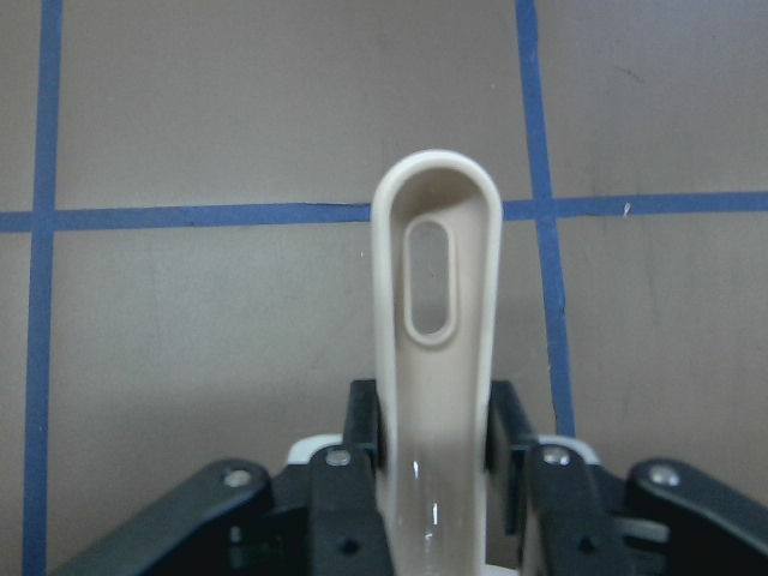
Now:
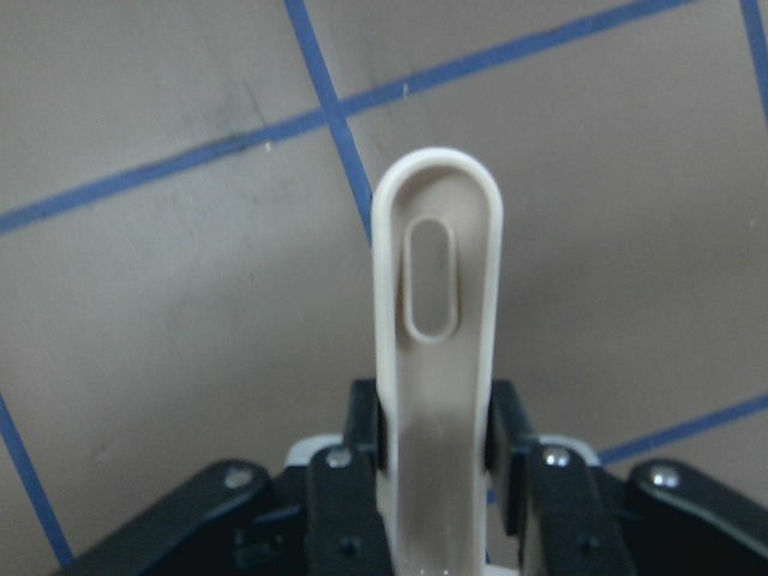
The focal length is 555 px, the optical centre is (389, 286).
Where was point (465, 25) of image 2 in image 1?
[699, 165]
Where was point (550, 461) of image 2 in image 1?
on the gripper
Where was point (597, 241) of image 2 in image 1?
out of view
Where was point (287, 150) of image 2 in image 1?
hidden
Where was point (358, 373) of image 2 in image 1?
hidden
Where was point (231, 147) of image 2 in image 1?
hidden
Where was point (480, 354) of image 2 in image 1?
moved
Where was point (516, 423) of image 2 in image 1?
on the gripper
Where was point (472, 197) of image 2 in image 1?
moved
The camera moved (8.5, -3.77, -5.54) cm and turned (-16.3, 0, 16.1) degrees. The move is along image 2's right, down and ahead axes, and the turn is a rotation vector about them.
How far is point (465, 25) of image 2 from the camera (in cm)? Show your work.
Match in image 1: (699, 165)
Lens distortion: small
Without the rotation = (699, 165) rotated by (16.3, 0, -16.1) degrees = (666, -113)
Shift in x = 666 - 465 = 201 px
Pixels from centre = 666 - 389 = 277 px
Depth = (focal length * move right - pixels from centre * move ahead) / shift = (555 * 8.5 - 277 * (-5.54)) / 201 = (4717.5 - (-1534.58)) / 201 = 6252.08 / 201 = 31.1 cm
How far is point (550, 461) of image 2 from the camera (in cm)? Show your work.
Match in image 1: it moves with the camera, so can't triangulate
Depth by eye ~ 10.6 cm
